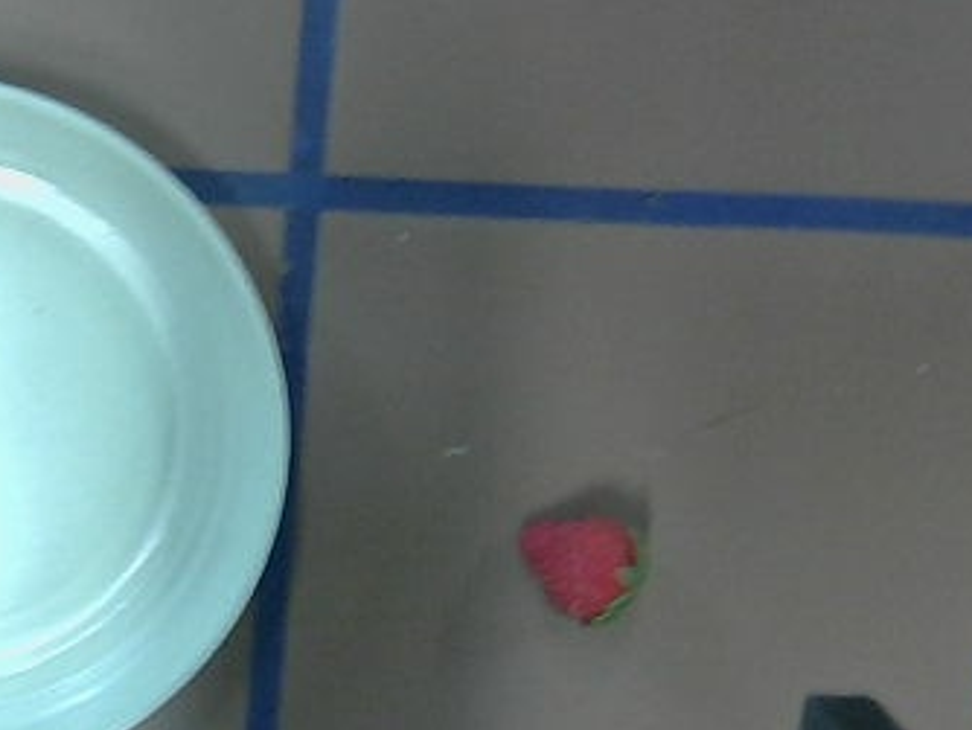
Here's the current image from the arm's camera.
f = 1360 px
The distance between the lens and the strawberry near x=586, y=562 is 392 mm.
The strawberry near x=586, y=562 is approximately 31 mm in width.
